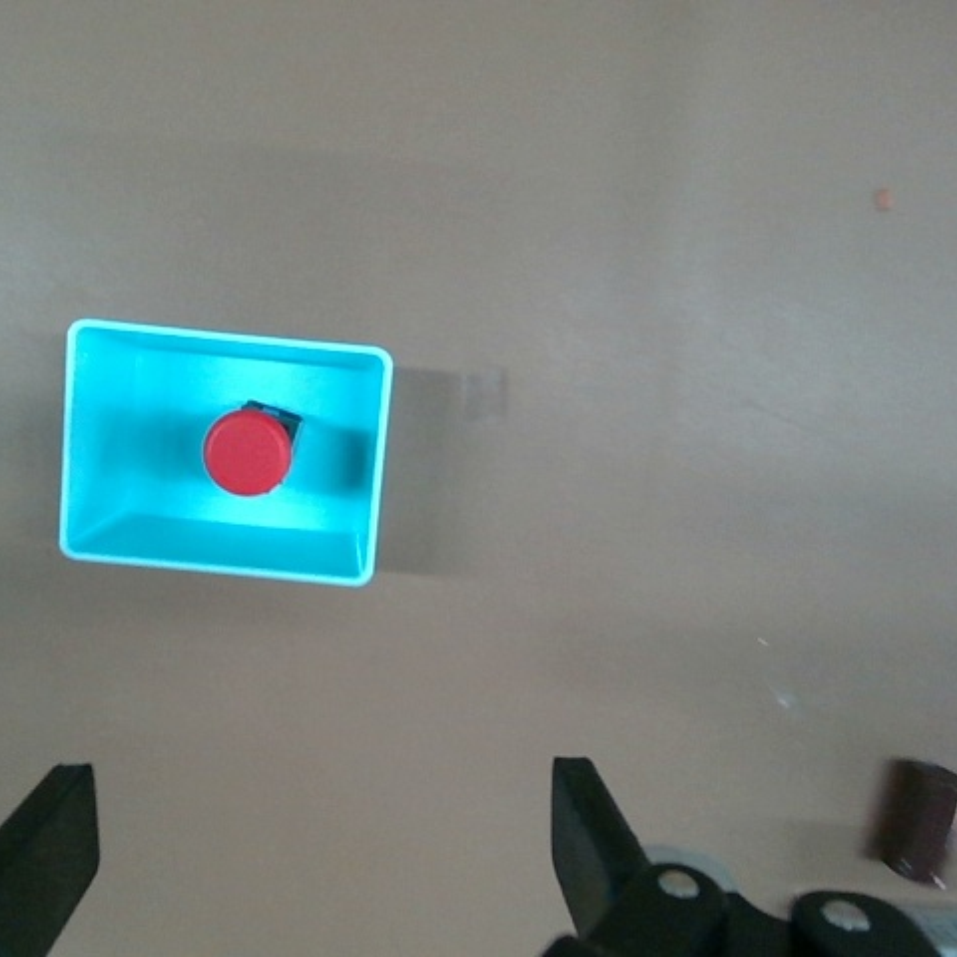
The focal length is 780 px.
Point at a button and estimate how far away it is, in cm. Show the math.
Pixel: (252, 455)
Opposite edges: (240, 496), (255, 407)
Apparent size = sqrt((255 - 240)^2 + (496 - 407)^2) = 90 px
True size ≈ 3.9 cm
Depth = focal length * true size / apparent size = 780 * 3.9 / 90 = 33.8 cm
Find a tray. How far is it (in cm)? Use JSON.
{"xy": [110, 429], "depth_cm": 38.2}
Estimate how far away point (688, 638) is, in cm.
42.8
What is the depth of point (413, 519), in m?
0.418
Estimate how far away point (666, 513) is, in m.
0.418
